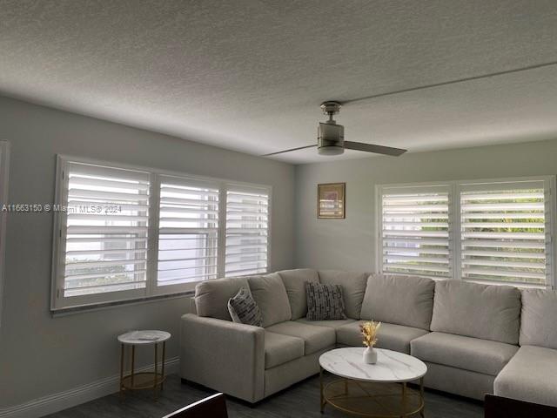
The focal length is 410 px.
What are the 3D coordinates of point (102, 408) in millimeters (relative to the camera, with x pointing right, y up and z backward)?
(-1432, -1623, -3352)

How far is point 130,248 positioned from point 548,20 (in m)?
3.45

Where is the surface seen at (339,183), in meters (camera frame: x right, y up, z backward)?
(0.84, 0.35, -5.64)

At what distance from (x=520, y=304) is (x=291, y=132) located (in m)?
2.73

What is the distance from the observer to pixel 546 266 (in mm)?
4176

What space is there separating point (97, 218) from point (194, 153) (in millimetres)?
1343

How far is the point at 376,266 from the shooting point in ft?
17.3

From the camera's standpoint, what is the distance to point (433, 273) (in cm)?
484

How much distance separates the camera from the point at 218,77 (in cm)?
259

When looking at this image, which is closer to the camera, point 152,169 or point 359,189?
point 152,169

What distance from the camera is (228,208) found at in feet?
16.0

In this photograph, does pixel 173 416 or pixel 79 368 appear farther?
pixel 79 368

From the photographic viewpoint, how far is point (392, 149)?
3.11 metres

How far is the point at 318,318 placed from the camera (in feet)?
15.2

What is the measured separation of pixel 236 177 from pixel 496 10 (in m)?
3.62

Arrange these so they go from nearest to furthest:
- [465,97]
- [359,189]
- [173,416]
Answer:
1. [173,416]
2. [465,97]
3. [359,189]

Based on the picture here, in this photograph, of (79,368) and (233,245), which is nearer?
(79,368)

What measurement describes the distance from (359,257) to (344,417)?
2483 millimetres

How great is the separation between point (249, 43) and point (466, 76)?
4.44ft

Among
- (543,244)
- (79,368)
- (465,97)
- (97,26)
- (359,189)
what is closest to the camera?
(97,26)

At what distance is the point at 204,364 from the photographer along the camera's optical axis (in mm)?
3727

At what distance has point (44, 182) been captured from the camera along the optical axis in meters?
3.25

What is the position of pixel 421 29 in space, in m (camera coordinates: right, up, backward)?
(0.66, 0.83, -1.92)
